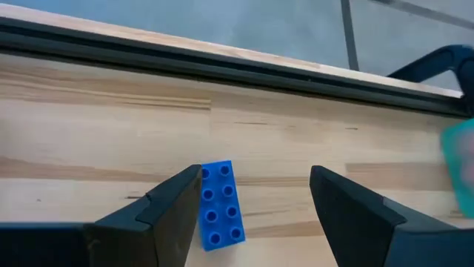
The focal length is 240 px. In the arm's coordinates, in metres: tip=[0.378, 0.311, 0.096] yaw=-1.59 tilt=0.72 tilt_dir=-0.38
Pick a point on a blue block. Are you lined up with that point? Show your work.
Blue block: at (221, 204)
Where the gripper would land if lowered vertically: (219, 192)
Error right in the picture ≈ 0.002 m
Error up in the picture ≈ -0.008 m
Picture right, in the arm's axes = (cos(yaw), sin(yaw)) = (cos(-1.59), sin(-1.59)) = (-0.019, -1.000)
Picture up, in the arm's axes = (-sin(yaw), cos(yaw)) = (1.000, -0.019)
Move = error right × picture right + error up × picture up = 0.002 × (-0.019, -1.000) + (-0.008) × (1.000, -0.019) = (-0.008, -0.002) m
Target = tip + move = (0.378, 0.311) + (-0.008, -0.002) = (0.370, 0.309) m
Distance to move = √((-0.008)² + (-0.002)²) = 0.008 m
Lined up (within 0.02 m)? 0.008 < 0.02, so yes
